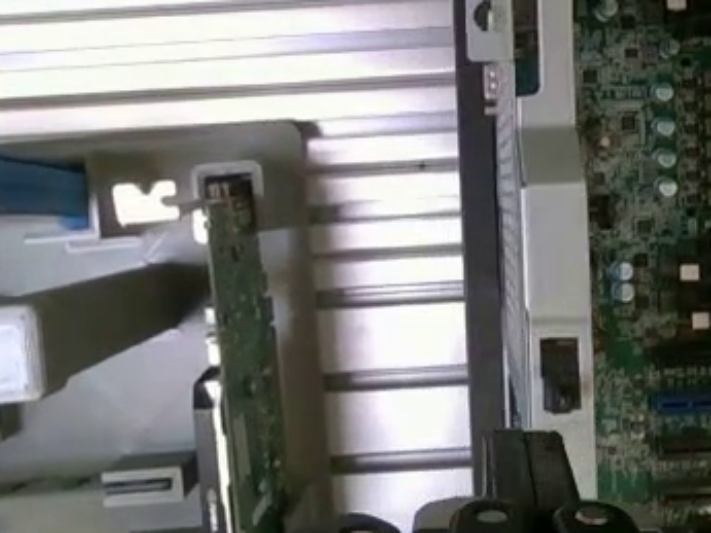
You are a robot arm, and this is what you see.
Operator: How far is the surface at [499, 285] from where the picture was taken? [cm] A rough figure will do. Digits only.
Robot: 35
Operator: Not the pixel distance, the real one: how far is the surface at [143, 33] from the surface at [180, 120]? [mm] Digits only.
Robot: 44
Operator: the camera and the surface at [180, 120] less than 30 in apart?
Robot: Yes
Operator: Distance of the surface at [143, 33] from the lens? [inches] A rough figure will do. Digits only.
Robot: 15
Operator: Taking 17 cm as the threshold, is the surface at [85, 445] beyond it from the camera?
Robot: Yes
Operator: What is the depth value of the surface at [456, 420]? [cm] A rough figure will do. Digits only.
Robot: 38
